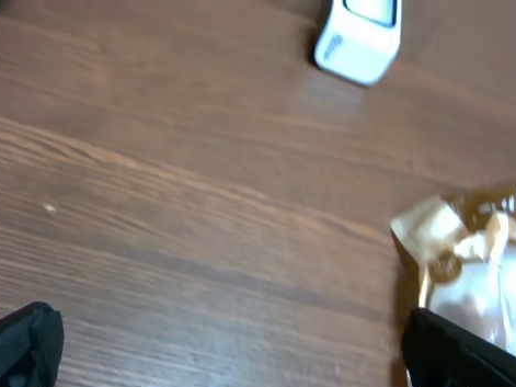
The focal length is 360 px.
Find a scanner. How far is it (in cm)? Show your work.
Pixel: (357, 38)
Endpoints: (326, 21), (398, 48)
Size in the image = √((398 - 326)² + (48 - 21)²) = 77 px
Physical size ≈ 9.0 cm
Distance = focal length · physical size / size in the image = 360 · 9.0 / 77 = 42.1 cm
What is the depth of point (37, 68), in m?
0.28
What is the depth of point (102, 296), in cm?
19.0
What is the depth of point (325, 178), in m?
0.31
